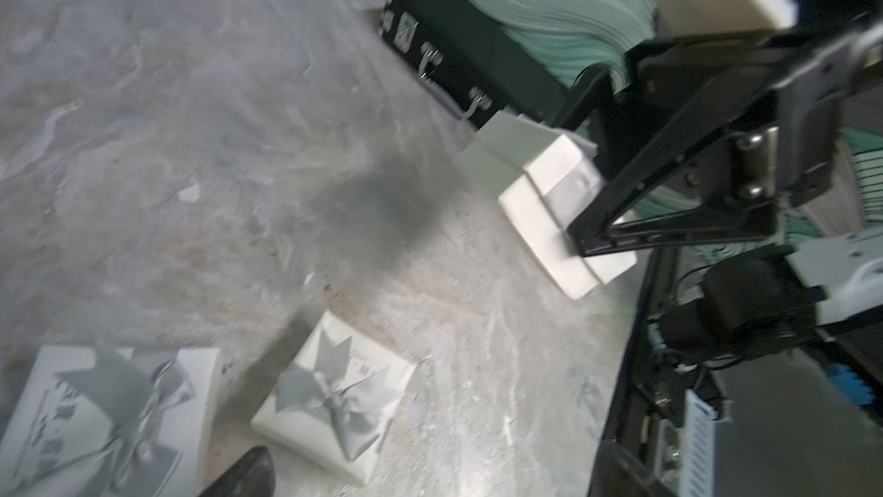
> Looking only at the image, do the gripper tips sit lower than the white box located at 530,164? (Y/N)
Y
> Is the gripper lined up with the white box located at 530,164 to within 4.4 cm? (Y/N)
N
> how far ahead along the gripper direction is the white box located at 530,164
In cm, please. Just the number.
8.3
